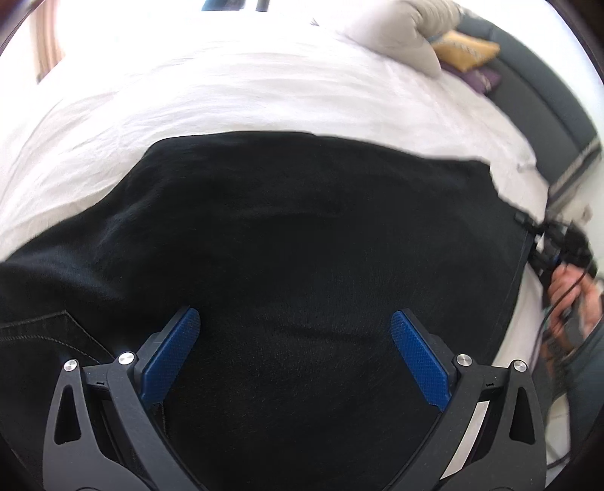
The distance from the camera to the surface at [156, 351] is 6.8 cm.
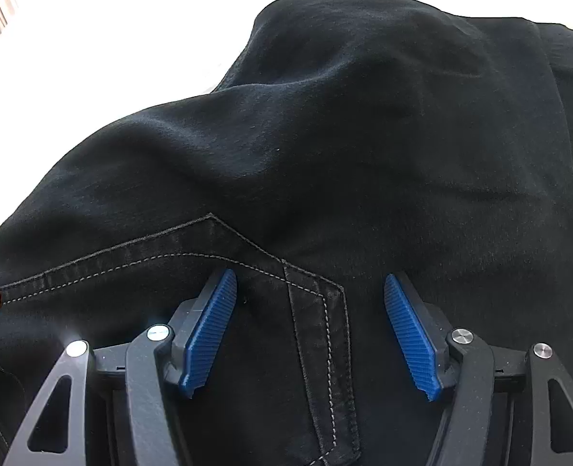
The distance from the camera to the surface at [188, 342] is 7.6 cm.
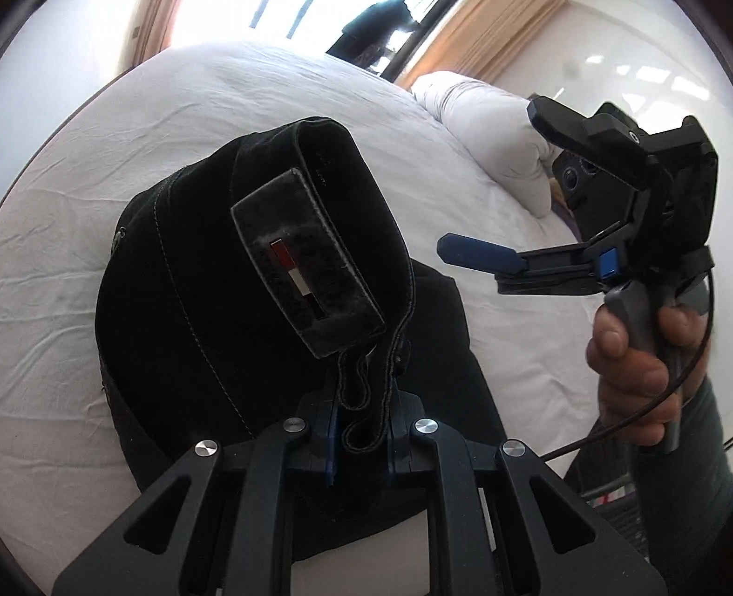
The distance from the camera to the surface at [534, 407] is 33.9 cm.
